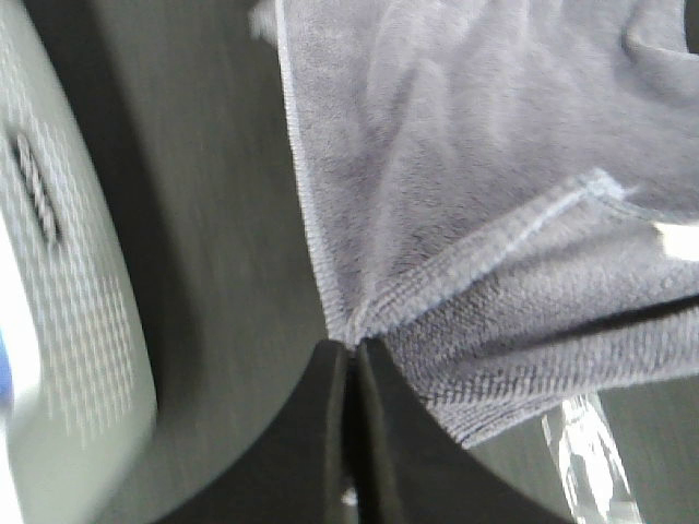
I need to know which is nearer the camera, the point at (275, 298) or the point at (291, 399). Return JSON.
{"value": "point at (291, 399)"}
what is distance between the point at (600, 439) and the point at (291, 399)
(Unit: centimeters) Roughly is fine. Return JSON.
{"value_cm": 36}
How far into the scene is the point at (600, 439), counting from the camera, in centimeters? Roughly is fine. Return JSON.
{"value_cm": 38}
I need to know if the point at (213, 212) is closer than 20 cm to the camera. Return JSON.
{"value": false}
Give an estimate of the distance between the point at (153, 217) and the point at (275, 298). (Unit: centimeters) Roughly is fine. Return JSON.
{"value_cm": 10}
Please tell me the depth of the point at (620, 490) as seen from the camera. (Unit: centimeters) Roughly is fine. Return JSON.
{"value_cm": 38}
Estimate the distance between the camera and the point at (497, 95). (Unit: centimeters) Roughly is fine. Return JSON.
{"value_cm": 36}
